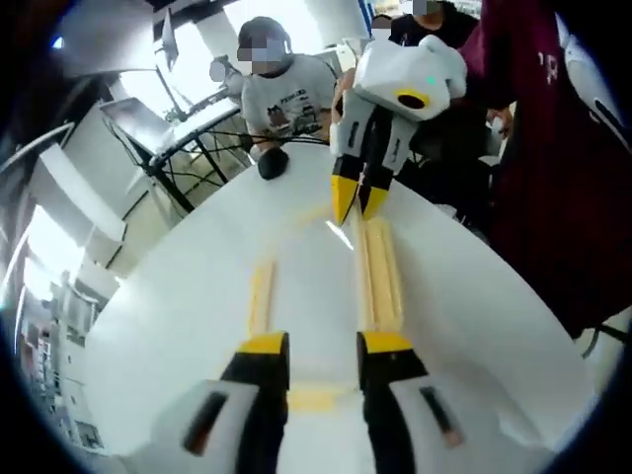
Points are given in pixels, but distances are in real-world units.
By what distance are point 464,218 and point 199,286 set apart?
0.55m

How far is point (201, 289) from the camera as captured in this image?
0.29 metres

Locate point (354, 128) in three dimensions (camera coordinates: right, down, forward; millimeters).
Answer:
(32, -100, 173)

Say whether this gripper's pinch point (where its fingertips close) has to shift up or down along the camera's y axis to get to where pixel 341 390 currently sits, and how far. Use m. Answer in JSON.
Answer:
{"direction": "down", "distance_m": 0.102}

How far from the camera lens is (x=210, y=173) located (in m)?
2.42

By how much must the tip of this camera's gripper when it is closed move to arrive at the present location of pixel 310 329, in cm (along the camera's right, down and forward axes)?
(-0.7, 5.2, 8.7)

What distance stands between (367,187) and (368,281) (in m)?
0.09

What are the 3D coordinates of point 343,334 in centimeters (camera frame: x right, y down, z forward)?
(2.5, 10.3, 19.8)

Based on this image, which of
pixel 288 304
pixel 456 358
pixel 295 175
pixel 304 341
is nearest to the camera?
pixel 456 358

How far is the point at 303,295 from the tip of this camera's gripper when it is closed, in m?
0.12

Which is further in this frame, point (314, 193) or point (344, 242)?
point (314, 193)

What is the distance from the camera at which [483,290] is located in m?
0.17

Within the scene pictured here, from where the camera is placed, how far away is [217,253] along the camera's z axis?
32.3 cm

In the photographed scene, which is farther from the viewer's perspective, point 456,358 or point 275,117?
point 275,117

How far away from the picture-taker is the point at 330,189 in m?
0.33

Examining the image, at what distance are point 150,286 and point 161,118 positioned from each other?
59.7cm

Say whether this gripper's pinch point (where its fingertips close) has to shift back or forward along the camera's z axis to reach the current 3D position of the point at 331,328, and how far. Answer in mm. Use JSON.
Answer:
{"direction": "forward", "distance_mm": 81}

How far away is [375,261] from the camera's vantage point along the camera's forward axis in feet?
0.61

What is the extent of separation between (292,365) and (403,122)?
28.1cm

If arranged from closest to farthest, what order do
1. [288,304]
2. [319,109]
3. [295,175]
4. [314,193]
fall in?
1. [288,304]
2. [314,193]
3. [295,175]
4. [319,109]

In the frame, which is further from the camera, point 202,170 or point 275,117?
point 202,170

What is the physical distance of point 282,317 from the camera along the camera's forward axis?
0.23 metres

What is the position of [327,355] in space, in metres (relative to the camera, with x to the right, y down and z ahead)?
(0.008, 0.124, 0.189)

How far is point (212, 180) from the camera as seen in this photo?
7.637 feet

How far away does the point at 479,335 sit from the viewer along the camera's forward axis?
14.7cm

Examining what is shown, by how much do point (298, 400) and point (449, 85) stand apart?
12.80 inches

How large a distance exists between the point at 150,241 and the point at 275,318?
2786 millimetres
